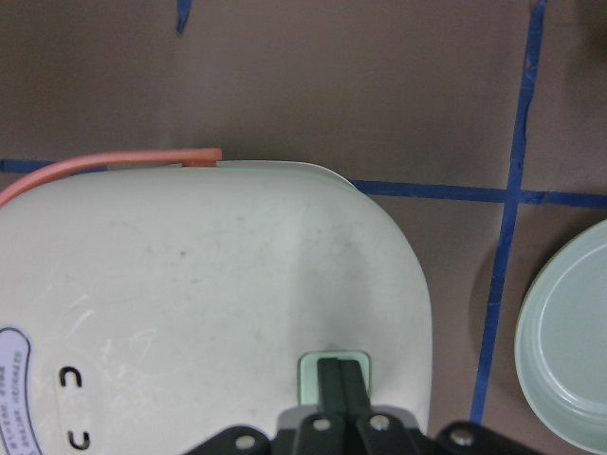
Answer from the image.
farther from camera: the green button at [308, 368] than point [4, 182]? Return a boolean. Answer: false
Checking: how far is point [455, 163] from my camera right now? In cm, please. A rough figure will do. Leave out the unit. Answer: 32
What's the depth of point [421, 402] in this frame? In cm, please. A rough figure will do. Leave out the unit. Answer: 17
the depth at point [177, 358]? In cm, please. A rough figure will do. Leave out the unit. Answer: 15
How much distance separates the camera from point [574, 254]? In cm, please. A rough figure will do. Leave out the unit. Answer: 31
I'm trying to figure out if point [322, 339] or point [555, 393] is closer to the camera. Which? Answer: point [322, 339]
